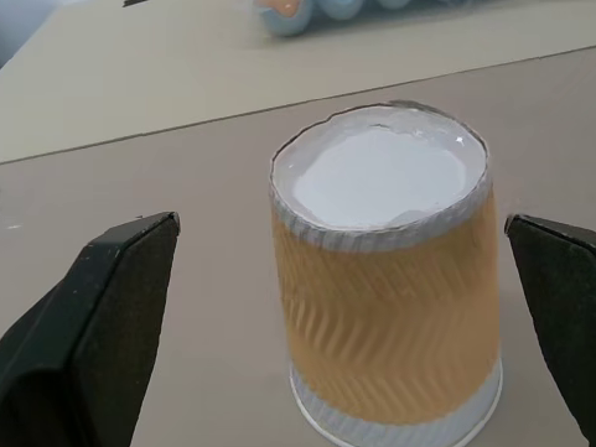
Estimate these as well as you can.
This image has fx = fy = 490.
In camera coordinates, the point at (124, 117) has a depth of 34.4 centimeters.
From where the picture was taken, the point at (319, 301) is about 12.0 centimeters away.
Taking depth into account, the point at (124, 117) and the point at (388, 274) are 28.7 centimeters apart.
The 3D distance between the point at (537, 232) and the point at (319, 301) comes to 5.2 centimeters.
